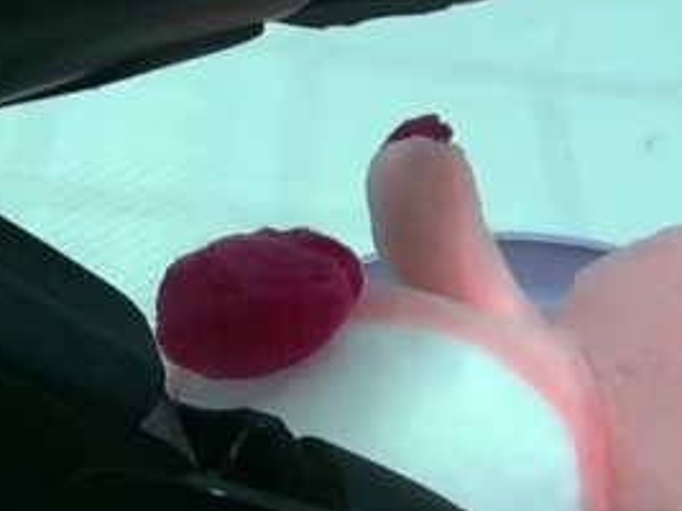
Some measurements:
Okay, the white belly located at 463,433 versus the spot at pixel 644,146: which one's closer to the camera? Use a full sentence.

Comparing the white belly located at 463,433 and the spot at pixel 644,146, the smaller distance from the camera belongs to the white belly located at 463,433.

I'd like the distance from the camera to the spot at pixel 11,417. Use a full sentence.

The spot at pixel 11,417 lies at roughly 86 mm from the camera.

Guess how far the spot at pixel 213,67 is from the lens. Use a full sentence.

From the lens, the spot at pixel 213,67 is about 361 mm away.

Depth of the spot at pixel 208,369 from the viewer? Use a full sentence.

The spot at pixel 208,369 has a depth from the camera of 154 mm.

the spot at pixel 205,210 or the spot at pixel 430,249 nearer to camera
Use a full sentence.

Of the spot at pixel 205,210 and the spot at pixel 430,249, the one in front from the camera's view is the spot at pixel 430,249.

